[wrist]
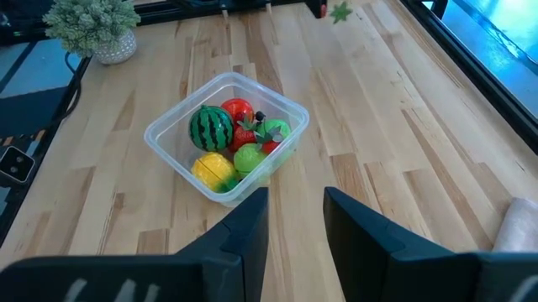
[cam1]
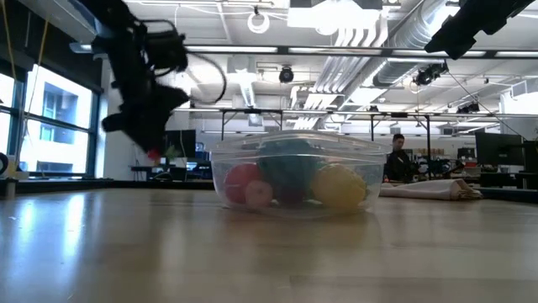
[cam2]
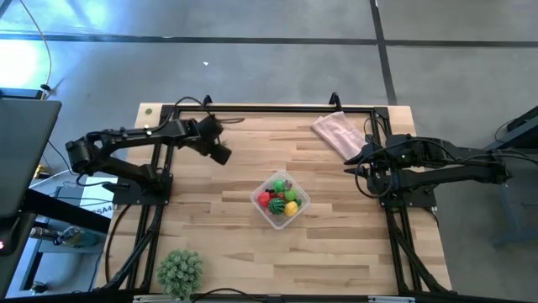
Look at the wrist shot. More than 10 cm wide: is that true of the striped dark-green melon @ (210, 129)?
No

